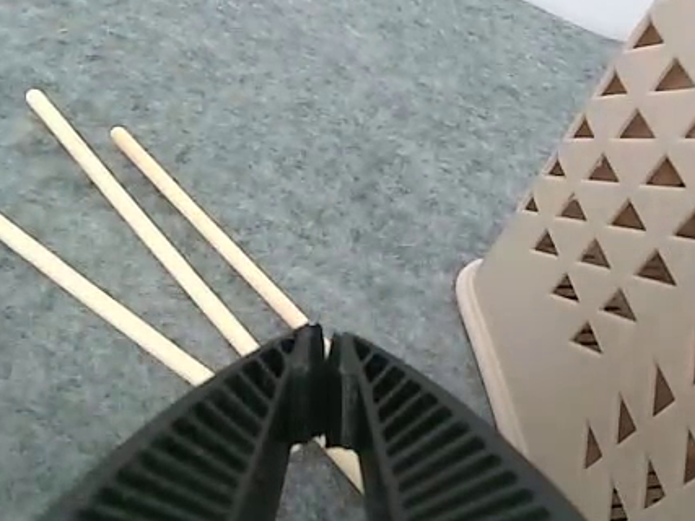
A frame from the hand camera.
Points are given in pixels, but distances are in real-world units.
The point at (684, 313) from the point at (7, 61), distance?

Around 9.2 inches

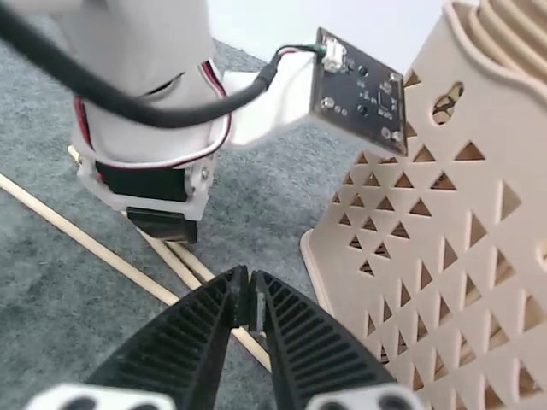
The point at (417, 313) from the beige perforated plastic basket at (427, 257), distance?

Around 1.0 inches

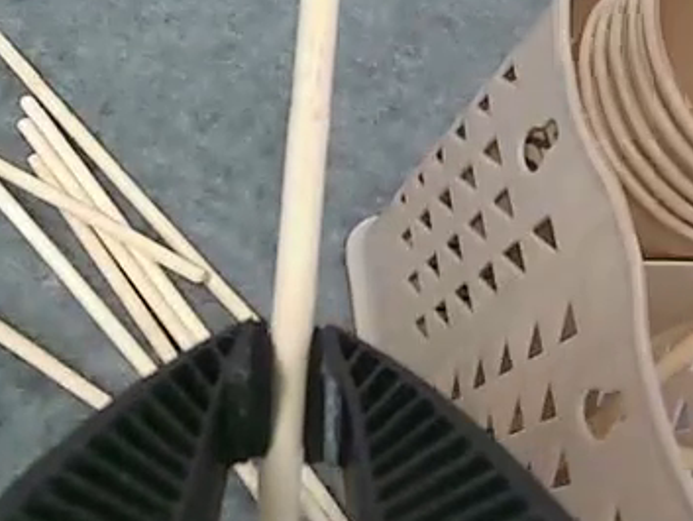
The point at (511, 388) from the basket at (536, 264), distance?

Around 1.4 inches

